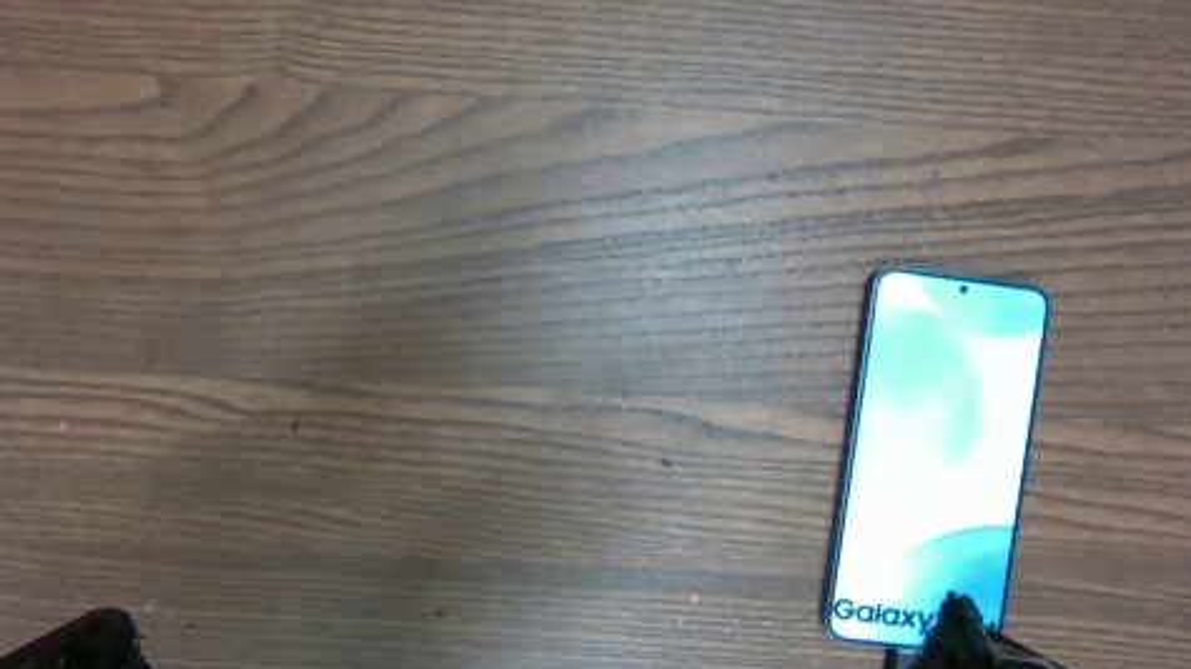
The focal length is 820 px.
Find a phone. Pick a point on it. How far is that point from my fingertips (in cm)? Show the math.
Where the fingertips would meet: at (535, 657), depth ≈ 9.5 cm
Phone: at (956, 329), depth ≈ 33.8 cm
Ahead = object depth - fingertip depth = 33.8 - 9.5 = 24.3 cm
Right of the fingertips ≈ 17.3 cm
Down from the fingertips ≈ -5.1 cm
Total distance = sqrt(ahead^2 + right^2 + down^2) = sqrt(24.3^2 + 17.3^2 + (-5.1)^2) = 30.3 cm
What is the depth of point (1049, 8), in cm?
34.3
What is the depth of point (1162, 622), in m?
0.355
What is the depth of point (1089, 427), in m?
0.350
